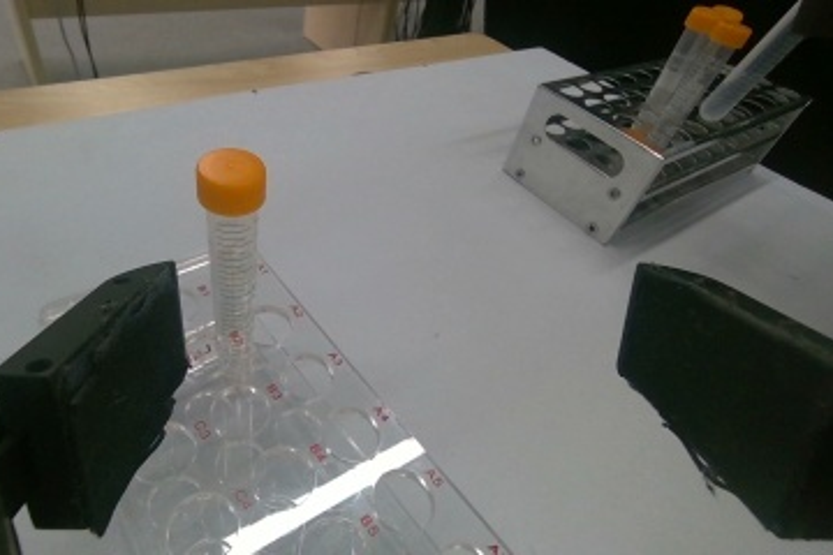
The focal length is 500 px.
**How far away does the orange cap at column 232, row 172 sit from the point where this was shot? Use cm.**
14.8

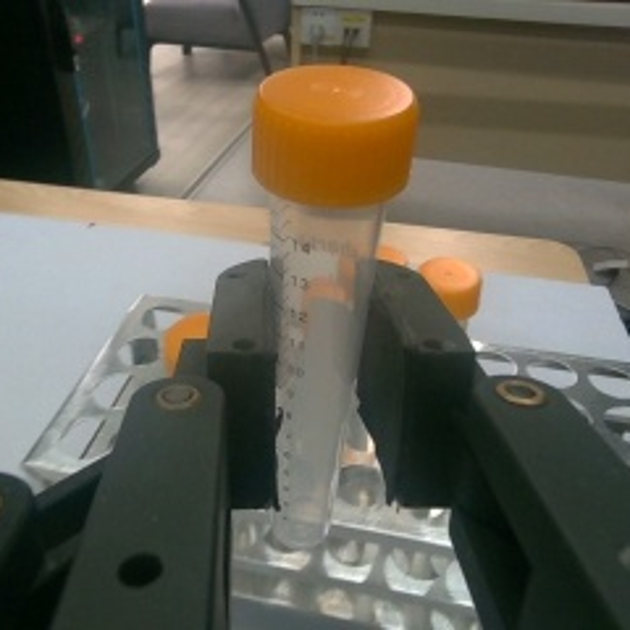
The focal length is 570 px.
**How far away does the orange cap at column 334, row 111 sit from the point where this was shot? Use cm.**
6.2

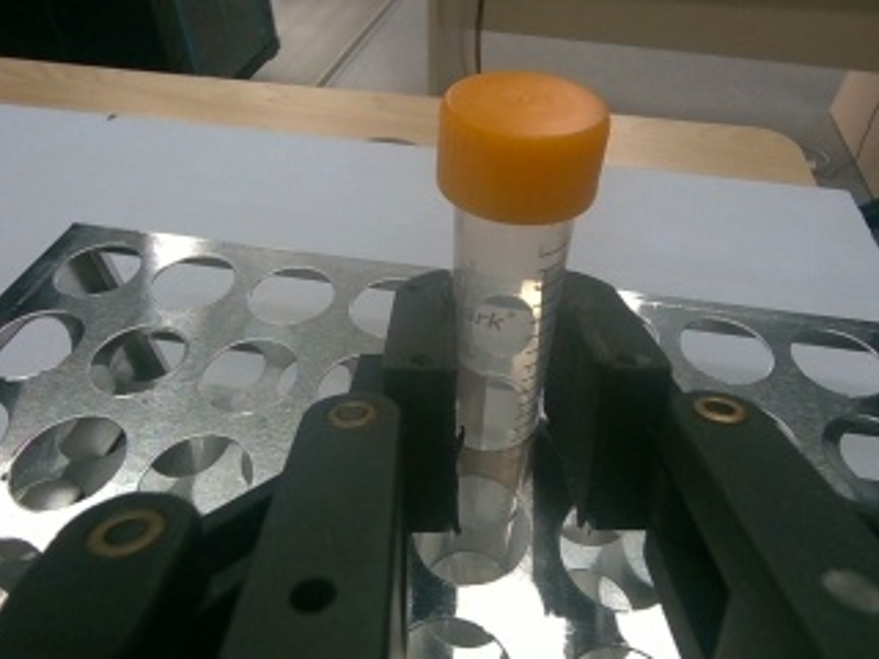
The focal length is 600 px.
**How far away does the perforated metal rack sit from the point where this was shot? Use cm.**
11.0

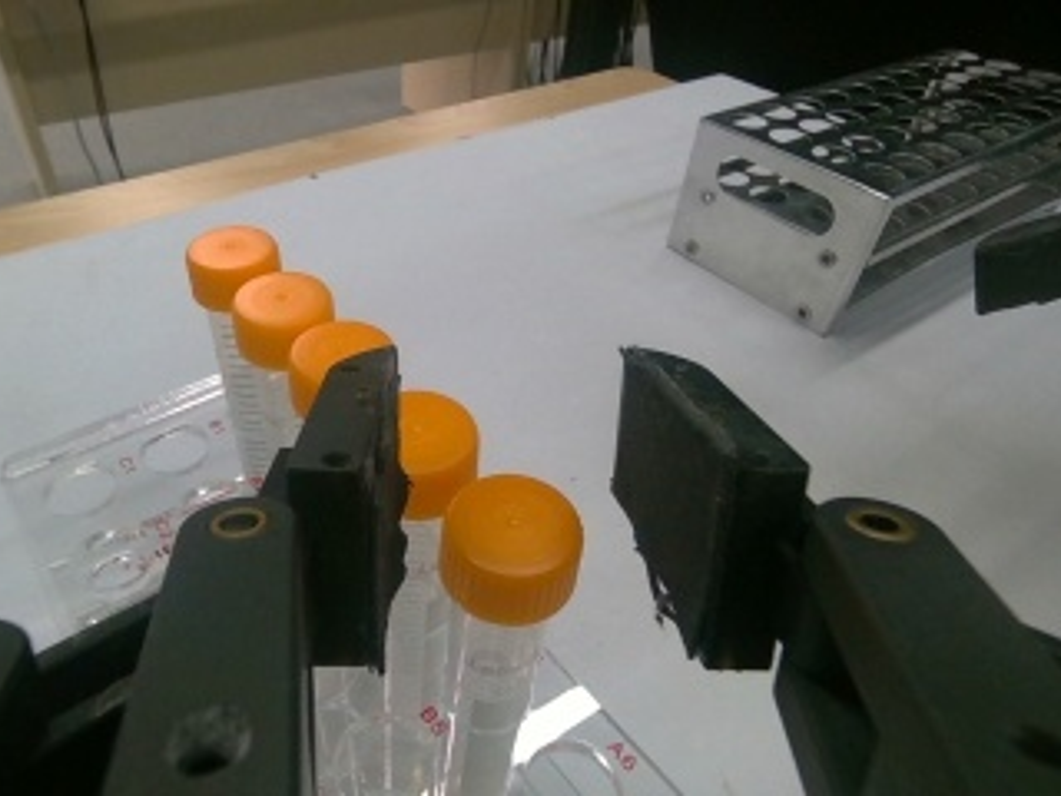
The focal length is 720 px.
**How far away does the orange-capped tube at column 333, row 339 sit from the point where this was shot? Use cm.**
13.4

